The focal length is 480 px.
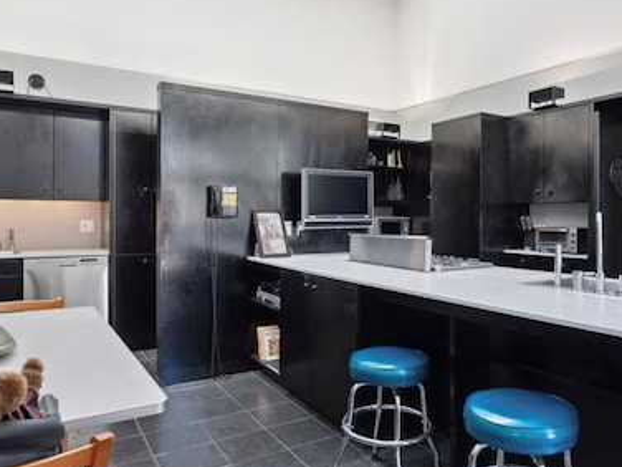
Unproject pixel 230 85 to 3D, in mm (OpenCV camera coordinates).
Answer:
(-903, -1739, 5664)

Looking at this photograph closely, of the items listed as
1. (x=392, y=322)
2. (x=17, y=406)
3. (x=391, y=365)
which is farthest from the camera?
(x=392, y=322)

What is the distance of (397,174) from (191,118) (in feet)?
10.3

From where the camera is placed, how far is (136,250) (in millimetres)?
4988

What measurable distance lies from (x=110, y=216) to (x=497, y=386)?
388 cm

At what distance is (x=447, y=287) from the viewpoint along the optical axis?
2290 mm

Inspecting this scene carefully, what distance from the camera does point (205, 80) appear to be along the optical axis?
5523 millimetres

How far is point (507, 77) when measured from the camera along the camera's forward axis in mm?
5060

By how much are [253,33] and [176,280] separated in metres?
3.29

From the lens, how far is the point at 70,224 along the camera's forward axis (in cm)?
527

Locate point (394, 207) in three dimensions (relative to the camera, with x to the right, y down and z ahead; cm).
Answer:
(118, -36, 652)

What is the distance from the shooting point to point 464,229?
5018 millimetres

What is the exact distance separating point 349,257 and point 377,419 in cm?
151

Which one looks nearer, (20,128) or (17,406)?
(17,406)

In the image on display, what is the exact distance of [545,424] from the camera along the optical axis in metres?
1.55

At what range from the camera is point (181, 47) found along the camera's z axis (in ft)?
17.6

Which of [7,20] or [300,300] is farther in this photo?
[7,20]

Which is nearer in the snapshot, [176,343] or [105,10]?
[176,343]

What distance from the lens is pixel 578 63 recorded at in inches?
169

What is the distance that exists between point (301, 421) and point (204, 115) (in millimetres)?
2524

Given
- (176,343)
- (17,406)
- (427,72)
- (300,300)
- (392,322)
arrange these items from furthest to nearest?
(427,72) → (176,343) → (300,300) → (392,322) → (17,406)

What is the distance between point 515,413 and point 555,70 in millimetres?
4085

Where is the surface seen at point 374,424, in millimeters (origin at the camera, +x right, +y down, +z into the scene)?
(382, 1094, 2786)
